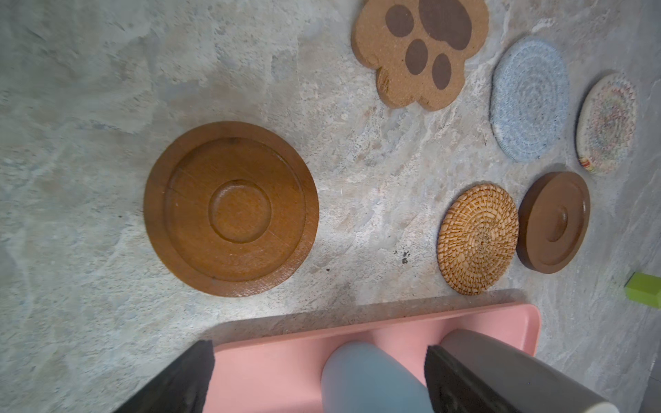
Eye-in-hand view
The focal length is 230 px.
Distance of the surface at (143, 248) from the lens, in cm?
15.2
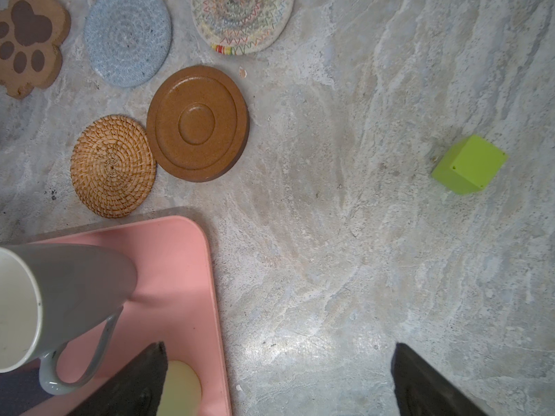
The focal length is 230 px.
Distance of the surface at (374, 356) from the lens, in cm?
21.1
